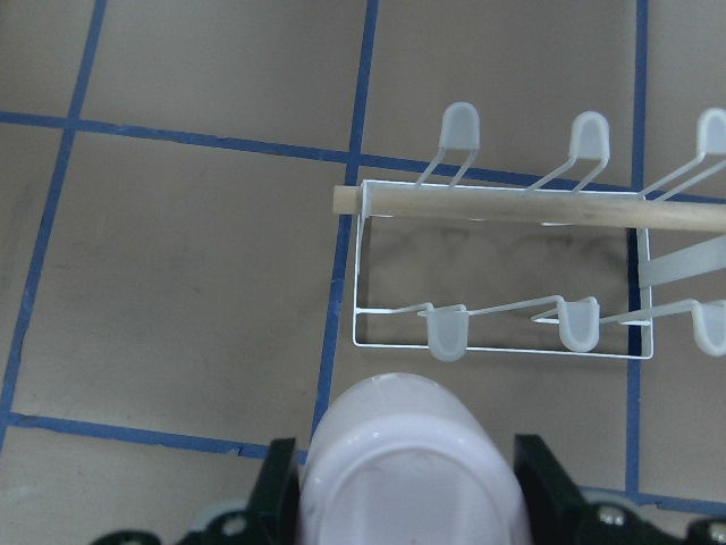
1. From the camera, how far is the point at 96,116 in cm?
Looking through the camera, the point at 96,116 is about 44cm away.
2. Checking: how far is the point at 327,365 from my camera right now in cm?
Relative to the camera, the point at 327,365 sits at a depth of 41cm.
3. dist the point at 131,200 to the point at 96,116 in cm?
Measured point to point, the point at 131,200 and the point at 96,116 are 8cm apart.
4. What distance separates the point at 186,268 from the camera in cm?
The scene depth at the point at 186,268 is 42cm.
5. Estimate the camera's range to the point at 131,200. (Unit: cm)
Judging by eye, the point at 131,200 is 43cm from the camera.
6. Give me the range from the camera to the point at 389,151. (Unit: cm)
The distance from the camera to the point at 389,151 is 44cm.
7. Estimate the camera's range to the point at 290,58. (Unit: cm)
Judging by eye, the point at 290,58 is 45cm from the camera.
